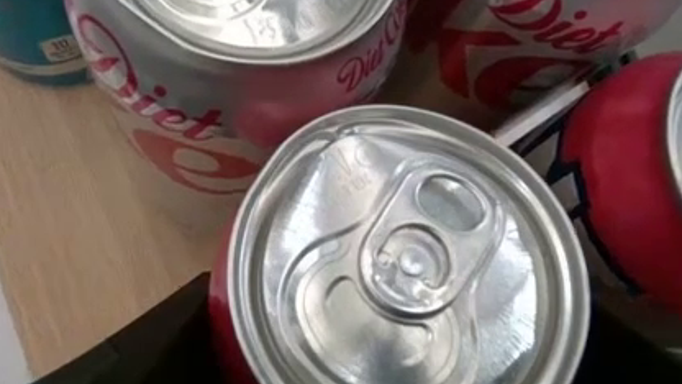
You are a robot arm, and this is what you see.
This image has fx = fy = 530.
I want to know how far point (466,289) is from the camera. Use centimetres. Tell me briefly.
About 7.9 centimeters from the camera.
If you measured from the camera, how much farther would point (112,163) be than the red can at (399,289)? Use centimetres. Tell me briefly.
Estimated 12.0 centimeters.
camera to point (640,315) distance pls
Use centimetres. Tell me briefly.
The depth is 8.8 centimeters.
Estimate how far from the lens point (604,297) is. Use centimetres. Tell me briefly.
That's 9.6 centimeters.
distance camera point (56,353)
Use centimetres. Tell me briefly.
It's roughly 17.6 centimeters from the lens.
